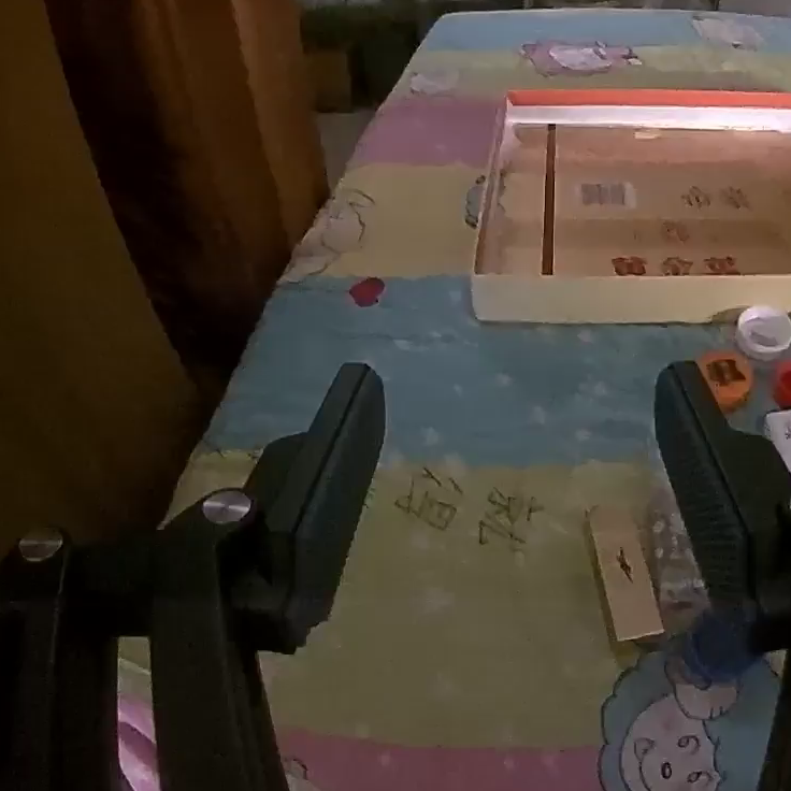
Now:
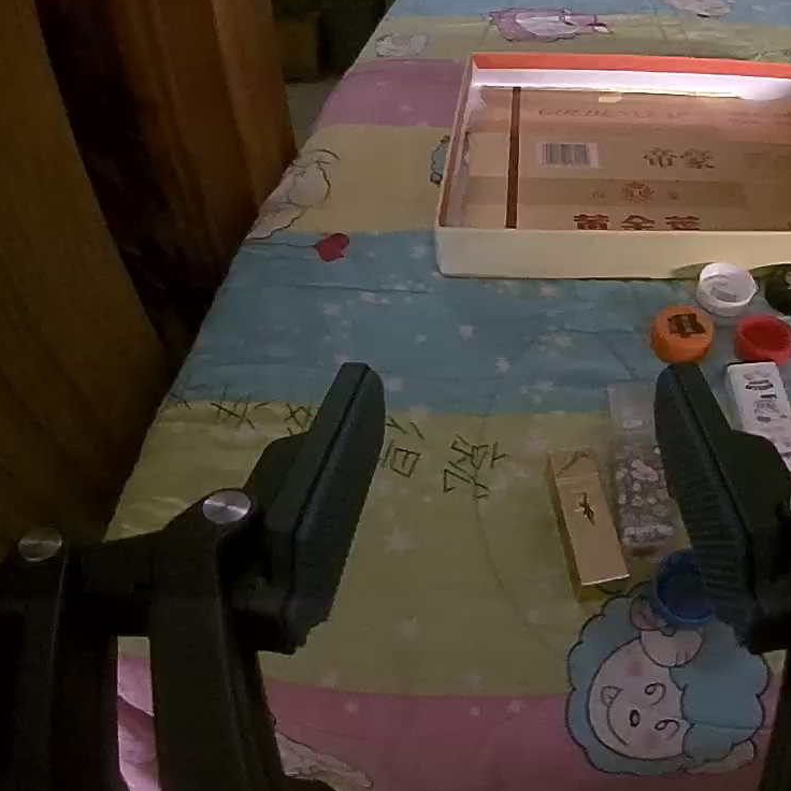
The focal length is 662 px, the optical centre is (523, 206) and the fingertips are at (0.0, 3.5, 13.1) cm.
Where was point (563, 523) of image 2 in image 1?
[600, 578]
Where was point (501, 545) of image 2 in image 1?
[537, 601]
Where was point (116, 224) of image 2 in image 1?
[146, 269]
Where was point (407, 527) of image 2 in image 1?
[443, 582]
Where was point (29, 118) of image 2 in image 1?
[53, 163]
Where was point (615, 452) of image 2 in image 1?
[653, 506]
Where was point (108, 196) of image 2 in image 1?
[136, 239]
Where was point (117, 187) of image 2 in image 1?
[146, 230]
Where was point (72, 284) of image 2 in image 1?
[101, 332]
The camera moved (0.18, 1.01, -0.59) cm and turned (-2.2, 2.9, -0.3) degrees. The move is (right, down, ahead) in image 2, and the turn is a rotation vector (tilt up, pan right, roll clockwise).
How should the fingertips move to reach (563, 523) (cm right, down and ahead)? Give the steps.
Same point in image 1: (600, 578)
Lens distortion: too large to triangulate
Depth by eye ~ 23.1 cm
Right of the camera ~ 1.5 cm
Down from the camera ~ 12.0 cm
From the fingertips = (right, down, depth) - fingertips = (1.5, 12.0, 23.1) - (0.0, 3.5, 13.1) = (1.5, 8.5, 10.0) cm
Would closing now pinch that exact spot? no
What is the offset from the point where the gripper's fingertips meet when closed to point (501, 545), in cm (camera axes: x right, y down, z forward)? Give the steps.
Same point in image 1: (537, 601)
Lens distortion: too large to triangulate
Depth by eye ~ 23.2 cm
Right of the camera ~ -0.9 cm
Down from the camera ~ 13.1 cm
From the fingertips = (right, down, depth) - fingertips = (-0.9, 13.1, 23.2) - (0.0, 3.5, 13.1) = (-0.9, 9.6, 10.1) cm
Would closing now pinch that exact spot? no
